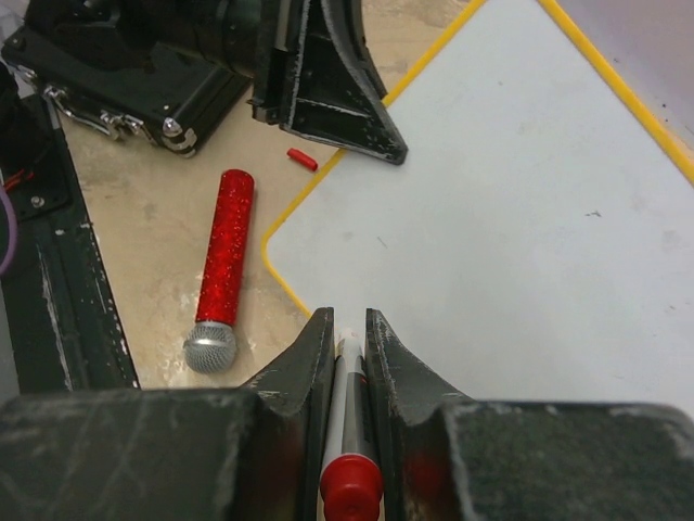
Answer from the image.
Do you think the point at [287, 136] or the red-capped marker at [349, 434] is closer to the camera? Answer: The red-capped marker at [349, 434].
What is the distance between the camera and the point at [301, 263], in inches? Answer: About 13.8 inches.
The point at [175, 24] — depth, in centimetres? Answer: About 28.1 centimetres.
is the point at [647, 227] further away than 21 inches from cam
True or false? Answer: False.
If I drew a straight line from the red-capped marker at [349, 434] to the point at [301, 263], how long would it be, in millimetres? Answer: About 270 millimetres.
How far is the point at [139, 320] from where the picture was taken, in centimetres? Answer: About 47.0 centimetres.
